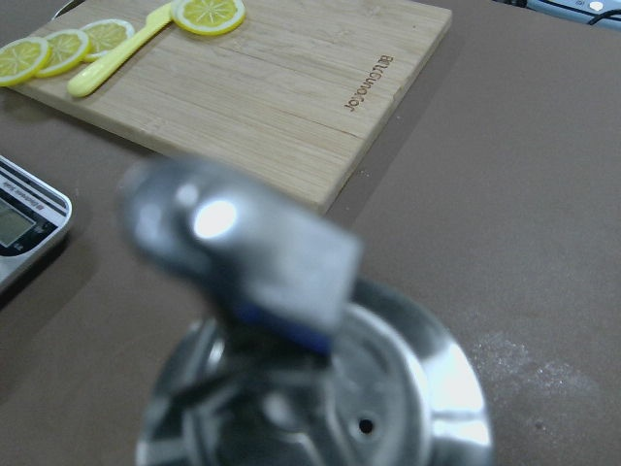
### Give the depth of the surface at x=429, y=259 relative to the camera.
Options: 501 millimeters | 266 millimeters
266 millimeters

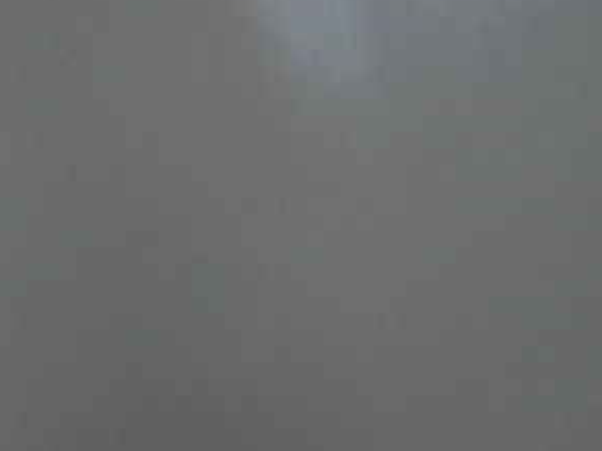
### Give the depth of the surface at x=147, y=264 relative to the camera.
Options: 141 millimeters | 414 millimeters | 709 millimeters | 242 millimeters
414 millimeters

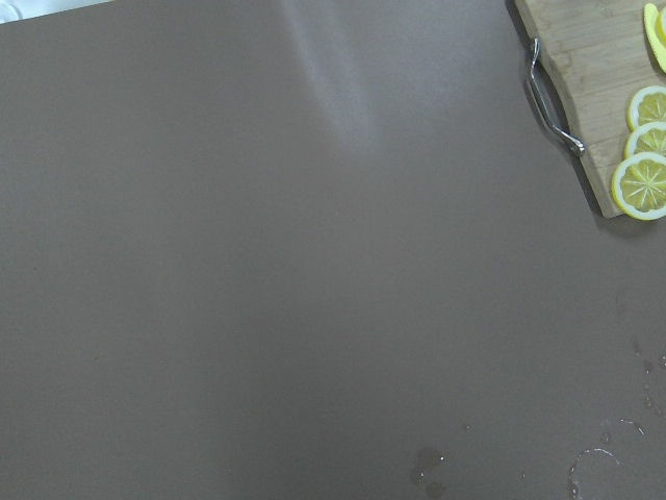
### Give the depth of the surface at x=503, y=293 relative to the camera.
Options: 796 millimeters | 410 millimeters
410 millimeters

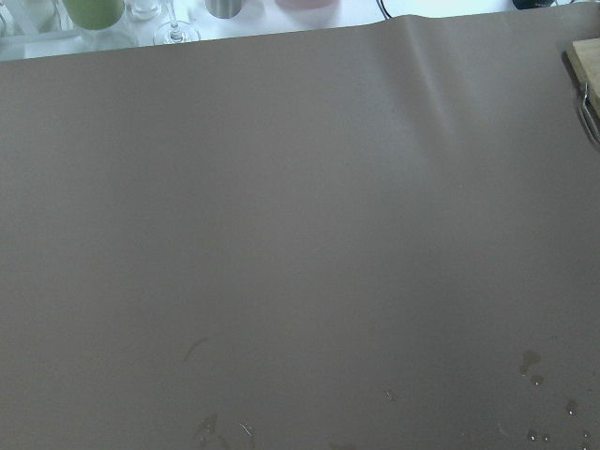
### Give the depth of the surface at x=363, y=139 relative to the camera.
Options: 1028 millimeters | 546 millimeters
546 millimeters

